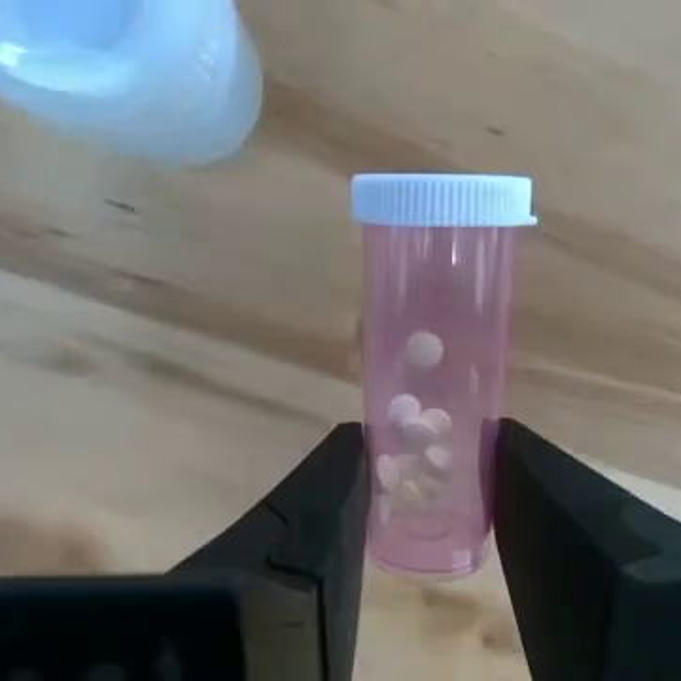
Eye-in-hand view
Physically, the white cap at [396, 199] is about 0.025 meters in length.
